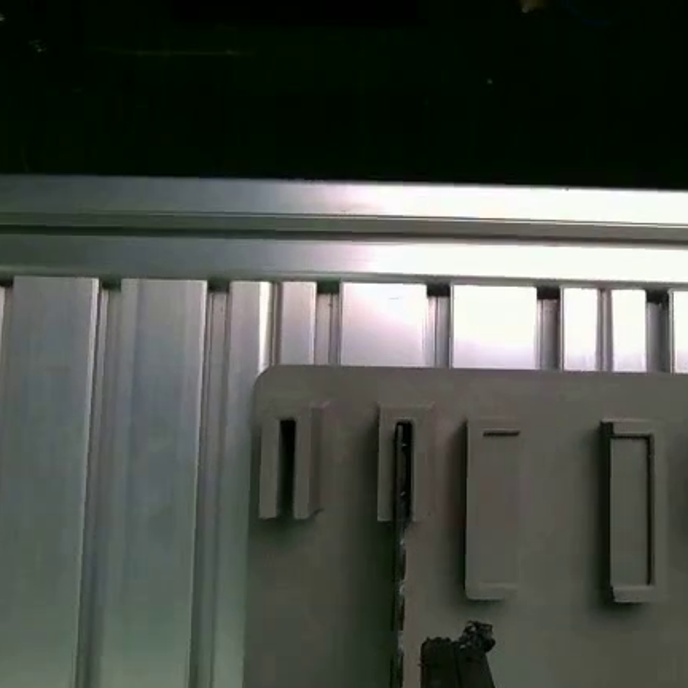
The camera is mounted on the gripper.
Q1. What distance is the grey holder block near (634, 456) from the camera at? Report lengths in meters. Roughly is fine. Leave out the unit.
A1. 0.21

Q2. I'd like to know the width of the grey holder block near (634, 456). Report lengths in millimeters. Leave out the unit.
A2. 19

